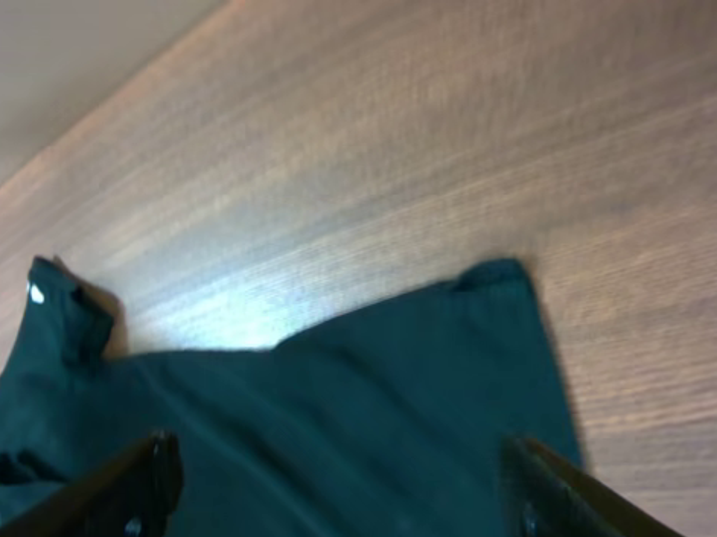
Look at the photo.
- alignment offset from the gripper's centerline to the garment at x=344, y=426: right 3 mm; down 144 mm
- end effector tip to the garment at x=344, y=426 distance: 221 mm
